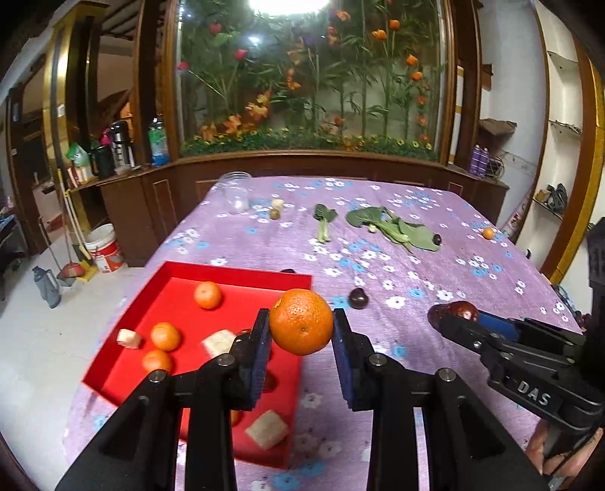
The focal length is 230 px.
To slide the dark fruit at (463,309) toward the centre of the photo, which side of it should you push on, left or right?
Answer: right
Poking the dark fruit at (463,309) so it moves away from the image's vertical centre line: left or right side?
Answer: left
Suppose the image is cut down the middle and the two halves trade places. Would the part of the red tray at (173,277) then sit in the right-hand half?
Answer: yes
